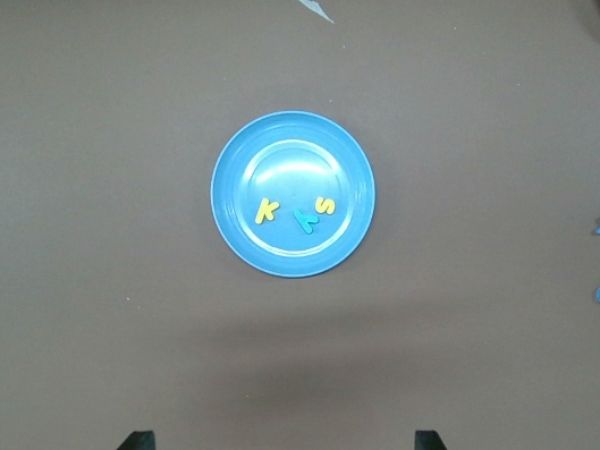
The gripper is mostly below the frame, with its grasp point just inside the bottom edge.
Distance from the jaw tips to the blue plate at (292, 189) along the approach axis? 0.395 m from the fingertips.
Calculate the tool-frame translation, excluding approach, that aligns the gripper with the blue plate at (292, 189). You'd move 0.018 m to the left and 0.134 m up.
